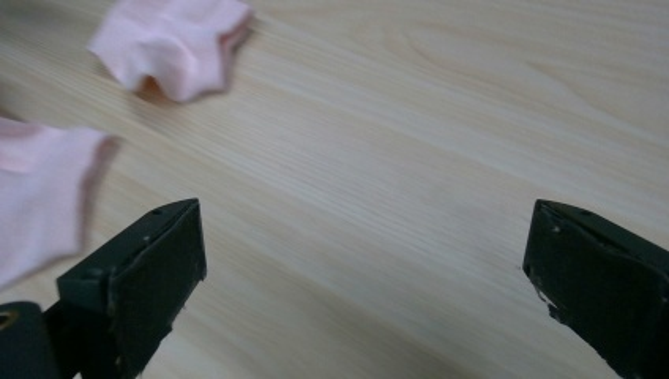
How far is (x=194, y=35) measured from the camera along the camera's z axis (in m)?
0.212

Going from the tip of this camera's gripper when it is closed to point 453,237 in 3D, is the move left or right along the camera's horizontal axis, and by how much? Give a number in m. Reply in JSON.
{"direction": "right", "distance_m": 0.040}

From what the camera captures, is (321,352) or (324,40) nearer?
(321,352)

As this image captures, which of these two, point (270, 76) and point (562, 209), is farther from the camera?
point (270, 76)

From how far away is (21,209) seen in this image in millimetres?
161

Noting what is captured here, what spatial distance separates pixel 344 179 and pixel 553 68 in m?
0.123

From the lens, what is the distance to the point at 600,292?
6.8cm

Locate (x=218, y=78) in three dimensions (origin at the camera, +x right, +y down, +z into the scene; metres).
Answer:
(-0.064, -0.062, 0.191)

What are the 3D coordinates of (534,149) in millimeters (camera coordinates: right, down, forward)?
(91, -18, 155)

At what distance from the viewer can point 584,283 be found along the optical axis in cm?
7.1

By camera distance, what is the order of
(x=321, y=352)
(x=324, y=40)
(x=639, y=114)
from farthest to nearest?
(x=324, y=40), (x=639, y=114), (x=321, y=352)

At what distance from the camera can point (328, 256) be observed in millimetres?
142

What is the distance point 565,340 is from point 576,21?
0.169m

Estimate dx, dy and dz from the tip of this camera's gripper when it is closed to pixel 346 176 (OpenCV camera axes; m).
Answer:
(-0.003, -0.013, 0.045)

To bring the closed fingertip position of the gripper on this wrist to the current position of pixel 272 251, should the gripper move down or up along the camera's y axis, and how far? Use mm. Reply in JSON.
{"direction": "down", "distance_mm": 20}

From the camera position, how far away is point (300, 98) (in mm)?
182

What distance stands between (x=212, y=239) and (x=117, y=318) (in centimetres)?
9.5

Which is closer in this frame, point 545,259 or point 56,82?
point 545,259

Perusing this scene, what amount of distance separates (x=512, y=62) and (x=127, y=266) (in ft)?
0.635

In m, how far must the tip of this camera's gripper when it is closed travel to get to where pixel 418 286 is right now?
0.045

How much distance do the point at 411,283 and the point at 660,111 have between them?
0.142 meters

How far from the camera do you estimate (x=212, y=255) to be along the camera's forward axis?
14.7 cm

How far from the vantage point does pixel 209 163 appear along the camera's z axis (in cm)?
16.9

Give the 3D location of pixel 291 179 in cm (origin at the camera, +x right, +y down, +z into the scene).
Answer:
(-2.0, -0.5, 16.0)

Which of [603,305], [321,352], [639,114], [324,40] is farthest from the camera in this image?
[324,40]

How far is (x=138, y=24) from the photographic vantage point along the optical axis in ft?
0.738

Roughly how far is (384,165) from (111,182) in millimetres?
135
